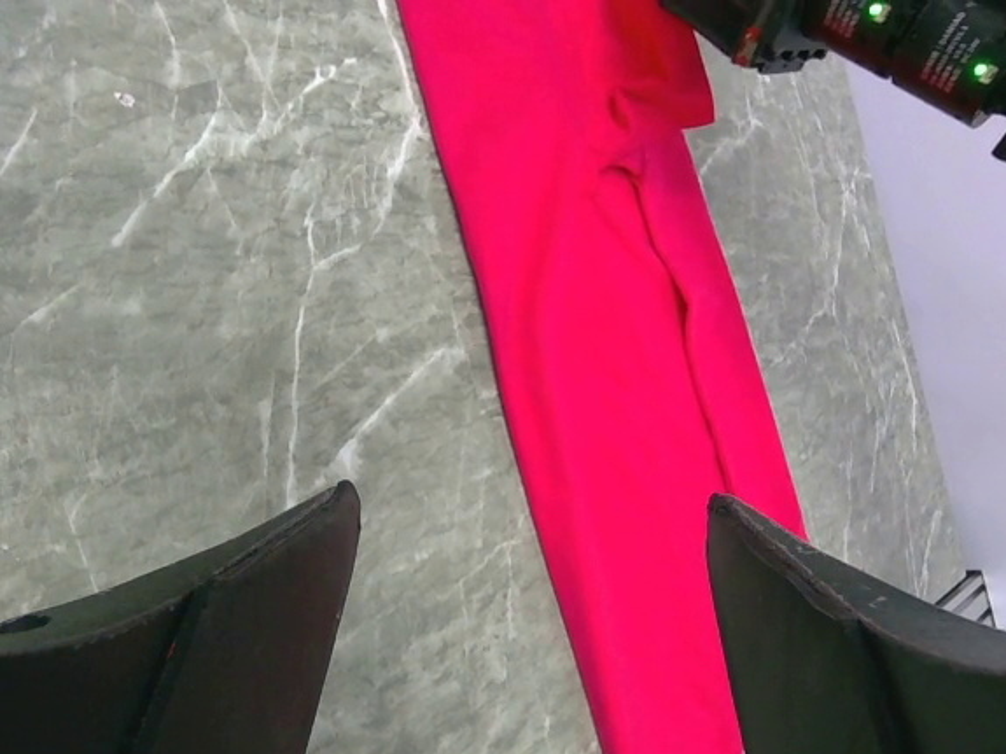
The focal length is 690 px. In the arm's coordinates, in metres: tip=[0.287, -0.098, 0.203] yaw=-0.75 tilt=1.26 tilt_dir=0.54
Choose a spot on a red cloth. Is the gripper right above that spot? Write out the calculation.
Red cloth: pixel (562, 104)
Spot straight below the gripper: (256, 557)
Error right in the image ≈ 0.151 m
Error up in the image ≈ 0.306 m
Image right, in the arm's axes = (cos(yaw), sin(yaw)) = (cos(-0.75), sin(-0.75)) = (0.732, -0.682)
Image up, in the arm's axes = (-sin(yaw), cos(yaw)) = (0.682, 0.732)
Move = error right × image right + error up × image up = 0.151 × (0.732, -0.682) + 0.306 × (0.682, 0.732) = (0.319, 0.121) m
Goal = tip + move = (0.287, -0.098) + (0.319, 0.121) = (0.606, 0.023) m
Length of the move = √(0.319² + 0.121²) = 0.341 m
Lined up (within 0.02 m)? 0.341 ≥ 0.02, so no
